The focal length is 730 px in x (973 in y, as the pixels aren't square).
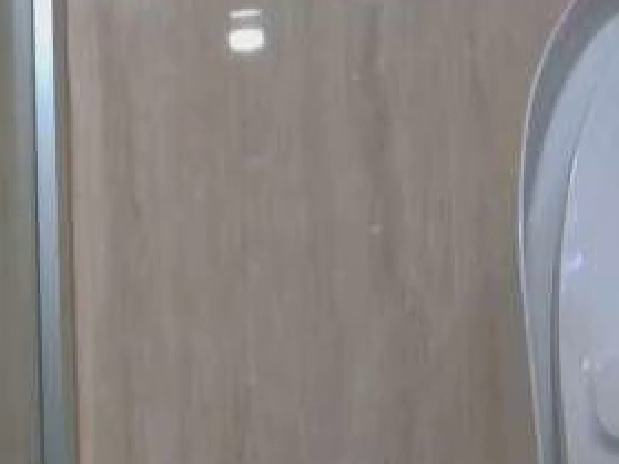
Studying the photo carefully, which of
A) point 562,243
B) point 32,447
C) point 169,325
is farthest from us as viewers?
point 169,325

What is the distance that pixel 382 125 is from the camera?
835mm

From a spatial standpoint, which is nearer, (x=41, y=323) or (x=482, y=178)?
(x=41, y=323)

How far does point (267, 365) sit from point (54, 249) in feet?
0.799

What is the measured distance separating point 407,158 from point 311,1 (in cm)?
17.4

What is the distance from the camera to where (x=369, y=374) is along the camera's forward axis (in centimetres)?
78.7

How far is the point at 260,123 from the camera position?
827 millimetres

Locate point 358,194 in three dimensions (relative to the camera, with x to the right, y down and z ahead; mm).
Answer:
(51, -29, 821)

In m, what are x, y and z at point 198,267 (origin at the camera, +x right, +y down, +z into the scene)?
(-0.125, 0.030, 0.794)

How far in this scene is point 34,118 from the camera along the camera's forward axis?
75.5 cm

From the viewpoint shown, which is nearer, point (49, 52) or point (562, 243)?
point (562, 243)

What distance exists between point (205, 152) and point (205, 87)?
0.185 feet

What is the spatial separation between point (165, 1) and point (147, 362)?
31.2cm

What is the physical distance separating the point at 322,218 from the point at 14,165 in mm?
329

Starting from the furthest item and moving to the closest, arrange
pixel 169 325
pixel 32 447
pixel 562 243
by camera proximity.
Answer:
pixel 169 325 → pixel 32 447 → pixel 562 243

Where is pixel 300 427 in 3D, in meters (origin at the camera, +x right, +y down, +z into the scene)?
(-0.012, 0.159, 0.771)

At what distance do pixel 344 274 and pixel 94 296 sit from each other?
27.7cm

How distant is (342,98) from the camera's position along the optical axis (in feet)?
2.749

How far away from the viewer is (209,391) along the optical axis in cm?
77.0

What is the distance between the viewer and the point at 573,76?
56.6cm

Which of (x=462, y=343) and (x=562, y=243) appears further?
(x=462, y=343)

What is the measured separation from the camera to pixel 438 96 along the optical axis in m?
0.843

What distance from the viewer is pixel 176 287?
2.584 ft
